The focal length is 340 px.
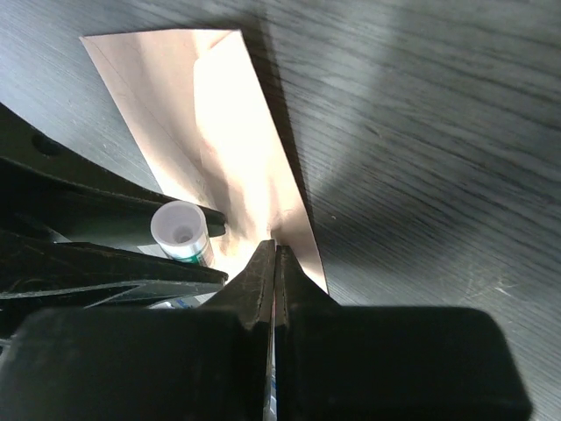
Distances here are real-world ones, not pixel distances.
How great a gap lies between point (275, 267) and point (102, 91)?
13.1 cm

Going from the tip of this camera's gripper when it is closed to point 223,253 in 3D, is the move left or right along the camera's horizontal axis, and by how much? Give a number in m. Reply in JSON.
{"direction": "left", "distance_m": 0.029}

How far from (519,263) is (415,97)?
4.5 centimetres

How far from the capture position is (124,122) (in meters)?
0.18

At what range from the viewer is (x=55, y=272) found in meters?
0.10

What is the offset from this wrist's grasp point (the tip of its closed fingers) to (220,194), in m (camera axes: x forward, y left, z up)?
(0.001, 0.024, 0.025)

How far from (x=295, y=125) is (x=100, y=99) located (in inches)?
5.31

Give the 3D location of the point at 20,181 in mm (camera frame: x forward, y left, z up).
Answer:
(110, 85, 9)

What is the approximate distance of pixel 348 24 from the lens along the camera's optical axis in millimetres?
69

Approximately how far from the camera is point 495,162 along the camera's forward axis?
0.07 metres

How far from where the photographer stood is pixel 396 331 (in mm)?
33

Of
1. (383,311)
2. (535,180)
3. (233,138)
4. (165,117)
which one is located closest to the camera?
(383,311)

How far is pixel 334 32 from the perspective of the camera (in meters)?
0.07

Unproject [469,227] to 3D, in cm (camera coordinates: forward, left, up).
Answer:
(8.1, -4.4, -0.4)

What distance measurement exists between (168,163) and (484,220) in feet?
0.46

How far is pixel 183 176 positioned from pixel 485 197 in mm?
131

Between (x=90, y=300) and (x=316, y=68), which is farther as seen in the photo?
(x=90, y=300)

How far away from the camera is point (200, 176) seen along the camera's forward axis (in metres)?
0.15

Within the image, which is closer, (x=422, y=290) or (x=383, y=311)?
(x=383, y=311)

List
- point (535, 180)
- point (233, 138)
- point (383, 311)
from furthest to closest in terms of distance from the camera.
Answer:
point (233, 138) > point (535, 180) > point (383, 311)

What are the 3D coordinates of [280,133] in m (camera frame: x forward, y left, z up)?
(0.103, 0.000, 0.023)

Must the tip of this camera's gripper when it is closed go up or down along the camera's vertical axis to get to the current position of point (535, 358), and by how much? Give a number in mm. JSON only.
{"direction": "down", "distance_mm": 23}

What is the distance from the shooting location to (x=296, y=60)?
8.3 centimetres

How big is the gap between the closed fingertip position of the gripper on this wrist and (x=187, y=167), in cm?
5.6

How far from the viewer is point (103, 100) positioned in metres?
0.18

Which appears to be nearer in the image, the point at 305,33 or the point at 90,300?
the point at 305,33
